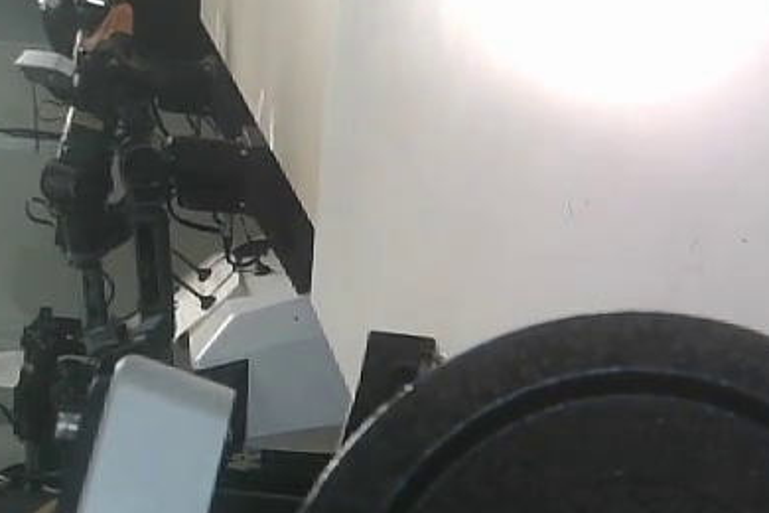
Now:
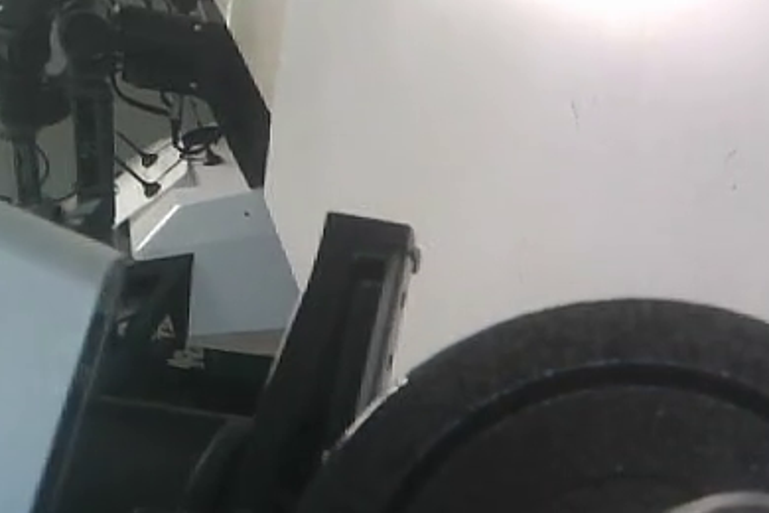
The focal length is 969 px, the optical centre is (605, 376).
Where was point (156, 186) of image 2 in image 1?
[212, 299]
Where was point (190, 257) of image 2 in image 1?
[245, 363]
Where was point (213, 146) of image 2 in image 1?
[262, 258]
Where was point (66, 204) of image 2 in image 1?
[130, 321]
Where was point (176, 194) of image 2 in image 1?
[230, 305]
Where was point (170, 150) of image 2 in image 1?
[223, 264]
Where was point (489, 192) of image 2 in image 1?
[505, 286]
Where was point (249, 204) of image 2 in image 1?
[298, 309]
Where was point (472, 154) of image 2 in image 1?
[489, 254]
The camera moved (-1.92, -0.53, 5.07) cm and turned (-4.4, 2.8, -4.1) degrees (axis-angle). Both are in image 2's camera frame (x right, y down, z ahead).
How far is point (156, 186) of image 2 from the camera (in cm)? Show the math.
In image 1: (212, 299)
Lens distortion: small
Without the rotation = (212, 299) rotated by (4.4, -2.8, 4.1) degrees = (161, 190)
Parallax in x = 161 - 156 = 5 px, too small to triangulate
Depth by eye ~ 159.1 cm
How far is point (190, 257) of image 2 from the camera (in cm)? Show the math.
In image 1: (245, 363)
Lens distortion: small
Without the rotation = (245, 363) rotated by (4.4, -2.8, 4.1) degrees = (193, 259)
Parallax in x = 193 - 190 = 3 px, too small to triangulate
Depth by eye ~ 155.8 cm
